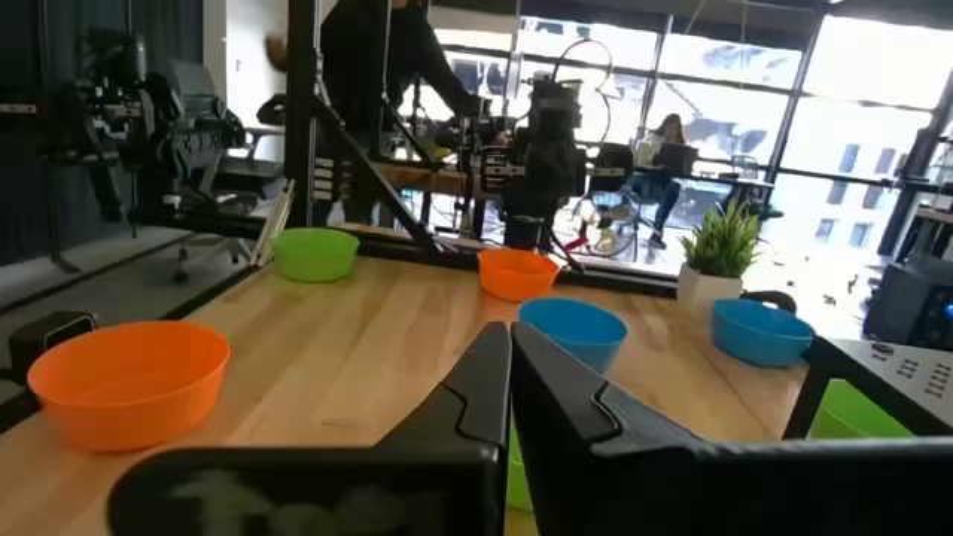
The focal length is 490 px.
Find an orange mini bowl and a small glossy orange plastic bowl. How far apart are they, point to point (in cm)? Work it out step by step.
Orange mini bowl: pixel (124, 384), depth ≈ 37.5 cm
Small glossy orange plastic bowl: pixel (511, 276), depth ≈ 65.9 cm
Gap in the image plane ≈ 33.3 cm
Depth gap = 65.9 - 37.5 = 28.4 cm
Distance = √(gap in the image plane² + depth gap²) = √(33.3² + 28.4²) = 43.8 cm
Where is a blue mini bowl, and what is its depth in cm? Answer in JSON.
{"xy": [763, 335], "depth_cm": 55.7}
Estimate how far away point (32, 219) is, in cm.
243.8
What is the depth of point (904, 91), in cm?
400.7
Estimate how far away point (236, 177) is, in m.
2.468
